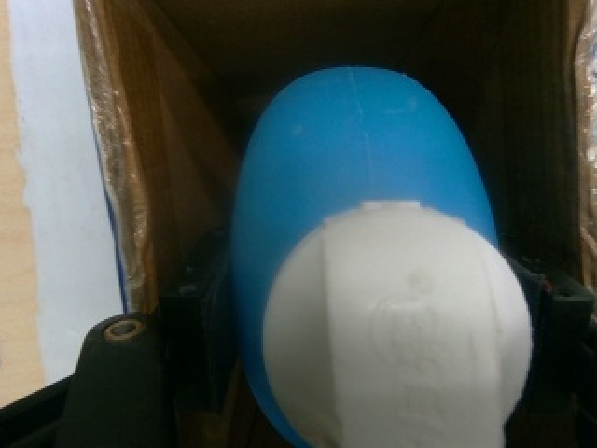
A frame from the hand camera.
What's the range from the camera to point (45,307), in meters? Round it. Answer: Depth: 0.27 meters.
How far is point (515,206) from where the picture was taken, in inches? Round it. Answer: Point (515,206) sits about 3 inches away.
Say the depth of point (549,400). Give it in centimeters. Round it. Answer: That's 7 centimeters.
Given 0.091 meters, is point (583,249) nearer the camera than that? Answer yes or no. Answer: yes
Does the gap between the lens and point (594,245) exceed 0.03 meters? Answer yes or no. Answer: yes
